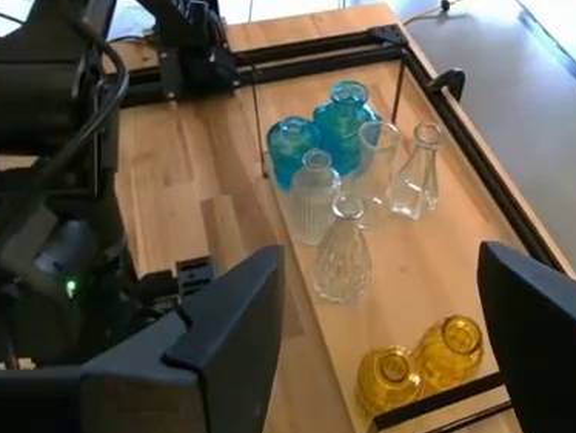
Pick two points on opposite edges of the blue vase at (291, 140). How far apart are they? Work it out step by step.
Actual size ≈ 7.5 cm
Edge pixels: (272, 169), (306, 119)
Size in the image = √((306 - 272)² + (169 - 119)²) = 60 px
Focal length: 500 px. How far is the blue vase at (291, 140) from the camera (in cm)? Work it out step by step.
Depth = focal length · actual size / size in the image = 500 · 7.5 / 60 = 62.5 cm
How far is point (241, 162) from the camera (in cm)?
75.1
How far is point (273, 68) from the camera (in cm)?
88.0
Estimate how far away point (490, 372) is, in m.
0.487
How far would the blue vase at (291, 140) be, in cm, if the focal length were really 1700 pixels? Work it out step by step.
Depth = focal length · actual size / size in the image = 1700 · 7.5 / 60 = 212.5 cm
